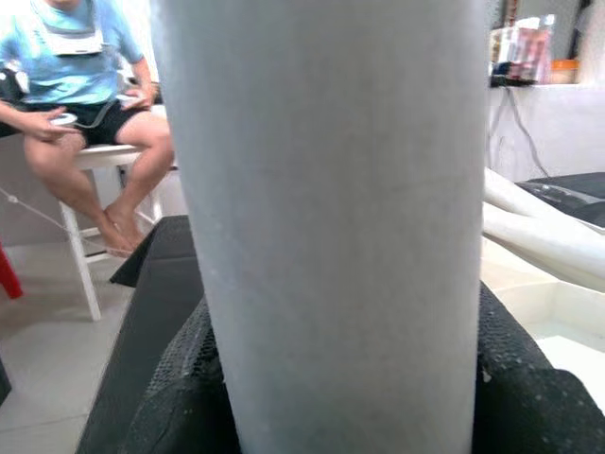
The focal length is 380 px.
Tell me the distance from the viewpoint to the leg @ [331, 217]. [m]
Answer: The camera is separated from the leg @ [331, 217] by 0.053 m.
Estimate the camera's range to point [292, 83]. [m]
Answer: The camera sees point [292, 83] at a depth of 0.048 m.
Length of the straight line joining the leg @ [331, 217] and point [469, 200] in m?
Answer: The actual distance between the leg @ [331, 217] and point [469, 200] is close to 0.021 m.
